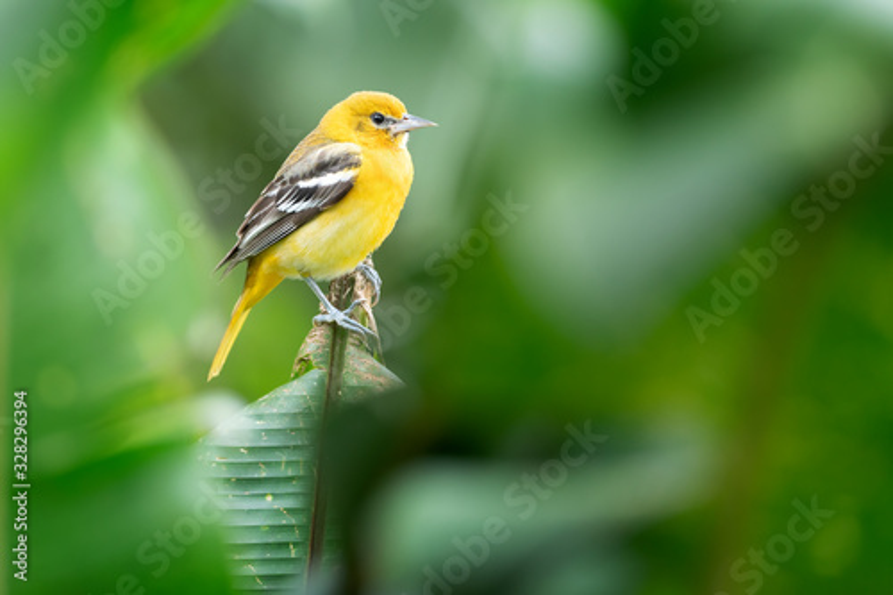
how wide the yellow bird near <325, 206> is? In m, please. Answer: 0.057 m
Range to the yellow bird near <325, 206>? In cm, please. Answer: 89.2 cm
